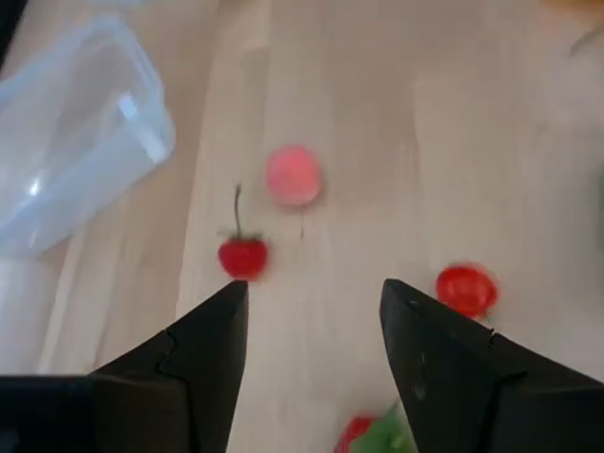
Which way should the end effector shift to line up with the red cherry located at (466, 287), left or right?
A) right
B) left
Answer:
A
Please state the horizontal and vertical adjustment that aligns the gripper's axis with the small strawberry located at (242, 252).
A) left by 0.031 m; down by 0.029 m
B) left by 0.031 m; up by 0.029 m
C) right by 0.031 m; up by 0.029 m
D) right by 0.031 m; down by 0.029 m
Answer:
A
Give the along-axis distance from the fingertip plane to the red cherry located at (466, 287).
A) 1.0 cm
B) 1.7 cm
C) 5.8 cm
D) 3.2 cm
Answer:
C
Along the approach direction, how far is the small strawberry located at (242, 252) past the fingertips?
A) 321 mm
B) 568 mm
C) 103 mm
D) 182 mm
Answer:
C
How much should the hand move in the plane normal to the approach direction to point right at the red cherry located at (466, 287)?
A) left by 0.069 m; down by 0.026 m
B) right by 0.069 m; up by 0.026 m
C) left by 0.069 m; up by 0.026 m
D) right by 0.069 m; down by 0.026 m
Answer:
D
